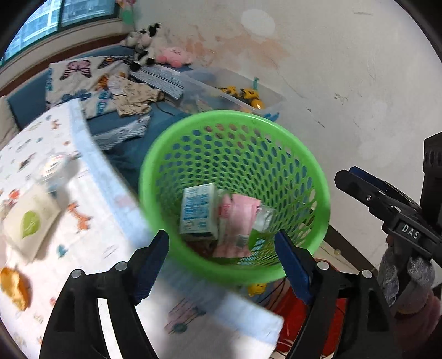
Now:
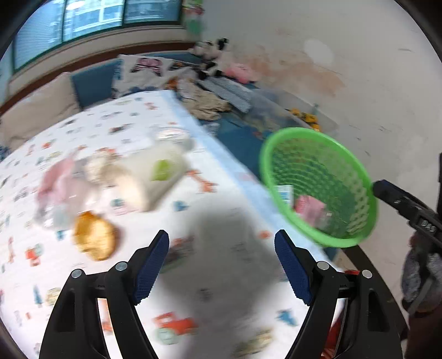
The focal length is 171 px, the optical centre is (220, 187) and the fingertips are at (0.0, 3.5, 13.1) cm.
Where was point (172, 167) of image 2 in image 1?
[40, 214]
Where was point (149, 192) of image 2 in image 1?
[28, 248]
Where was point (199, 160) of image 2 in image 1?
[80, 187]
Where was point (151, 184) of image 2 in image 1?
[23, 241]
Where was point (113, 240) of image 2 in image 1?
[24, 292]
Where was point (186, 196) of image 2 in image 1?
[66, 238]
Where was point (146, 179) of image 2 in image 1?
[17, 239]
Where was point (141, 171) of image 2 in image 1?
[13, 229]
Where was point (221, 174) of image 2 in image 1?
[98, 202]
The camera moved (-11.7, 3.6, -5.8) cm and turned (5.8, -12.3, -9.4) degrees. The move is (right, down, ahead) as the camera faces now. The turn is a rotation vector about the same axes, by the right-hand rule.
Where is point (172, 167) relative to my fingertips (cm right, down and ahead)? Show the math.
Same point in image 1: (40, 214)
Lens distortion: too large to triangulate
Estimated depth ≈ 19.9 cm
Right of the camera ≈ -5.8 cm
Down from the camera ≈ -2.5 cm
From the fingertips = (right, down, depth) - fingertips = (-5.8, -2.5, 19.9) - (0.0, 3.5, 13.1) = (-5.8, -6.0, 6.8) cm
Between the fingers? no
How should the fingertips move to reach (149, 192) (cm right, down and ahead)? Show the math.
Same point in image 1: (28, 248)
Lens distortion: too large to triangulate
Estimated depth ≈ 17.0 cm
Right of the camera ≈ -7.5 cm
Down from the camera ≈ 0.5 cm
From the fingertips = (right, down, depth) - fingertips = (-7.5, 0.5, 17.0) - (0.0, 3.5, 13.1) = (-7.5, -3.0, 3.9) cm
Between the fingers? no
